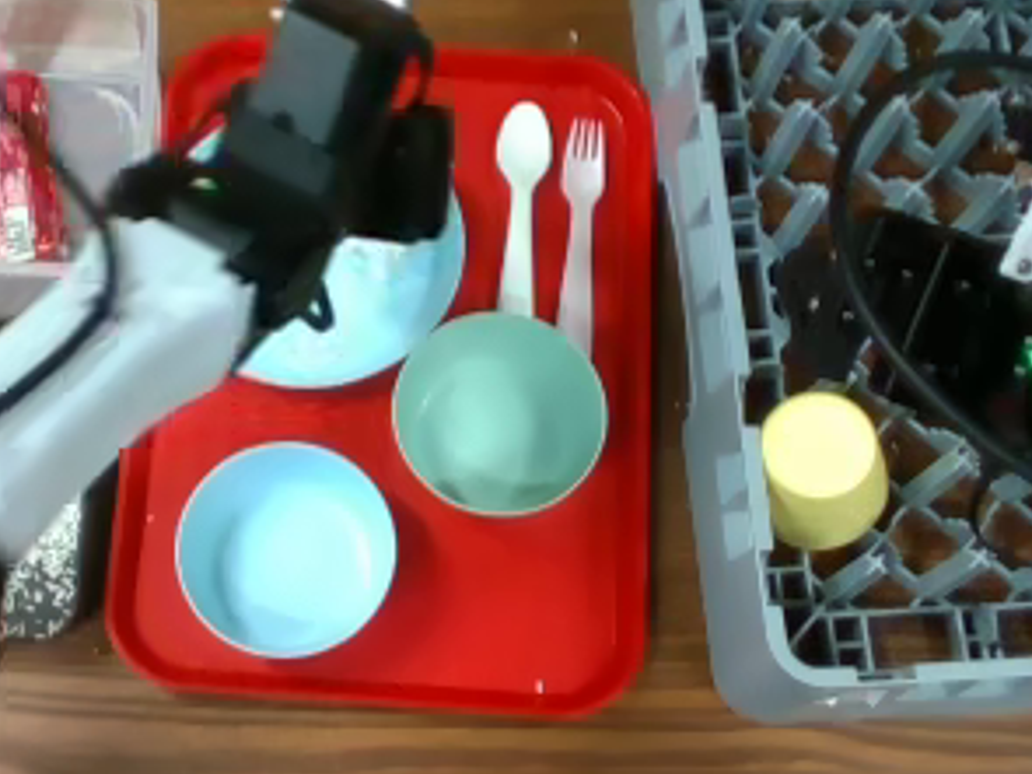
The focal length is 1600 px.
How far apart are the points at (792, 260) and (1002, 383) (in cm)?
11.9
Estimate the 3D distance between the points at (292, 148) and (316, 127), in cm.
1.4
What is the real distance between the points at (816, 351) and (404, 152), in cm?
23.7
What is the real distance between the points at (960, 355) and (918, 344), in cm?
1.9
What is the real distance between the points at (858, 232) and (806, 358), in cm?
5.1
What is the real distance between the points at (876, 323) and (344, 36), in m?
0.23
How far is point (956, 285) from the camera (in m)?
0.58
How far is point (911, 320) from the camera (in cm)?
58.5
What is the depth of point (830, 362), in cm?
60.9
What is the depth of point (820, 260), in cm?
64.1
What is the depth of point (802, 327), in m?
0.63
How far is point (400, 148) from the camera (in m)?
0.76
